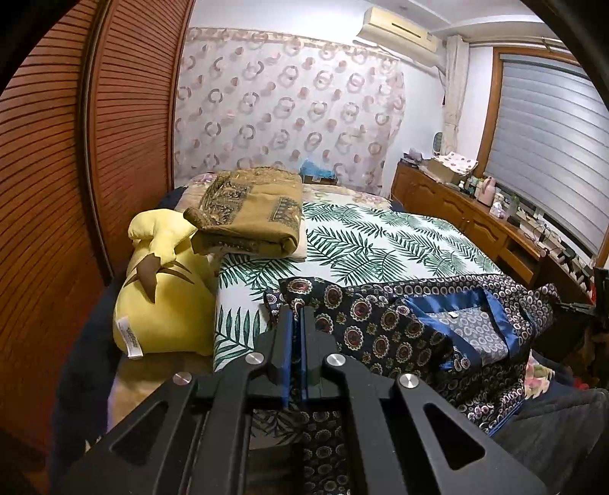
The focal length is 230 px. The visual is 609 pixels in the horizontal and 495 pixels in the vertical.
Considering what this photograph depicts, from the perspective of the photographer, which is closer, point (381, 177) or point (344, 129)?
point (344, 129)

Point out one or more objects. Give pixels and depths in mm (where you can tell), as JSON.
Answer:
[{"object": "palm-leaf sheet", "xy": [362, 243], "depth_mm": 454}, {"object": "dark patterned garment", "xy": [385, 324]}, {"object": "yellow plush toy", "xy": [160, 300], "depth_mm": 356}, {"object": "folded olive blanket", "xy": [251, 213], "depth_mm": 380}]

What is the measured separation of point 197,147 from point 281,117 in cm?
82.8

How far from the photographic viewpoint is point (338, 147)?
6.909 feet

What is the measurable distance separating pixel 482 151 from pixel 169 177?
8.222 ft

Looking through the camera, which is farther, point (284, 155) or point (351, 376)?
point (284, 155)

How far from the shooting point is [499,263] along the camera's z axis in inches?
45.56

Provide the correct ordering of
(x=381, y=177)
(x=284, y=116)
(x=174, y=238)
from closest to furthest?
(x=174, y=238) < (x=284, y=116) < (x=381, y=177)

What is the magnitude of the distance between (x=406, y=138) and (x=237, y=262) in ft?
8.183

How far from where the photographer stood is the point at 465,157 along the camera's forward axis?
170.8cm

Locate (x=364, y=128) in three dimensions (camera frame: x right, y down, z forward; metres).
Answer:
(0.643, -1.257, 2.008)

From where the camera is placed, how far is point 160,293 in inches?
14.34

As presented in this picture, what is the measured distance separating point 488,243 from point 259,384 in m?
1.754

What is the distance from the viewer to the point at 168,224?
0.477 metres

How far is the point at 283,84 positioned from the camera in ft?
5.607

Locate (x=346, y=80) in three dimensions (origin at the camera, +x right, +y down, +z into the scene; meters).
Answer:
(0.452, -1.653, 1.737)

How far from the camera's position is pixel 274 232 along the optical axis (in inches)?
13.33

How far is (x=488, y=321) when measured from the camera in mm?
252
